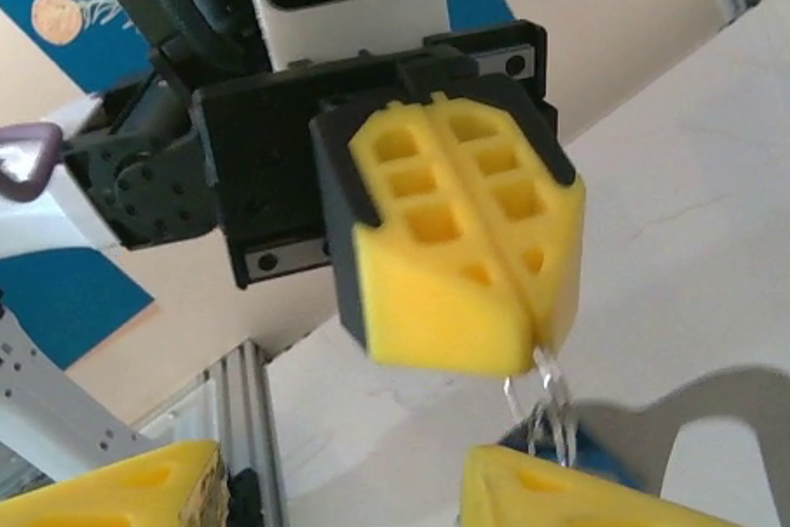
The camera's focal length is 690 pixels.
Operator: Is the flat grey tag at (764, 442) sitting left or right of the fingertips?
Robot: From what I can see, right.
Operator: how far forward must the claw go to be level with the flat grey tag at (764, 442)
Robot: Approximately 25.6 centimetres.
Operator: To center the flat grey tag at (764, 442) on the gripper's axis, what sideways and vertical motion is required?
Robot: The gripper should go 26.8 centimetres to the right and 24.1 centimetres down.
